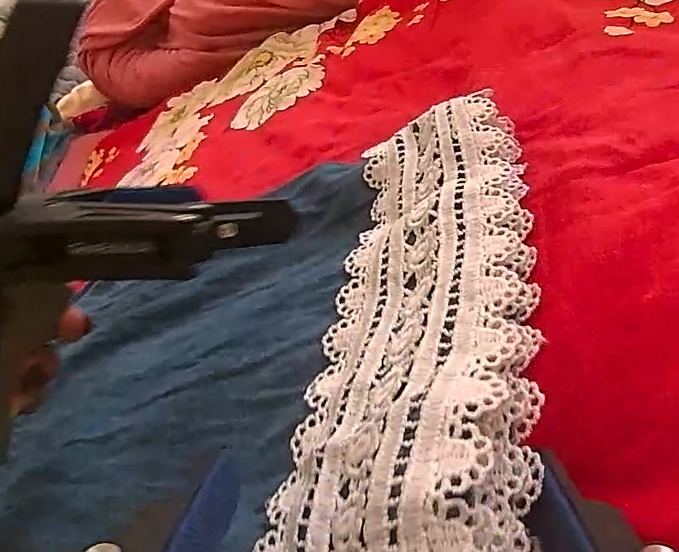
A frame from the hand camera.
Weighing the spot at (658, 15) against the spot at (283, 170) for camera distance, the nearer is the spot at (658, 15).
The camera is separated from the spot at (504, 69) by 10.5 inches.
Ranking the spot at (663, 525) and the spot at (296, 279) by depth, the farther comes out as the spot at (296, 279).
From the lens, the spot at (93, 347) is about 10.7 inches away.
From the lens, the spot at (11, 301) is about 6.0 inches away.
The direct distance between the spot at (504, 69) and the spot at (658, 15) works out to 4.1 inches.
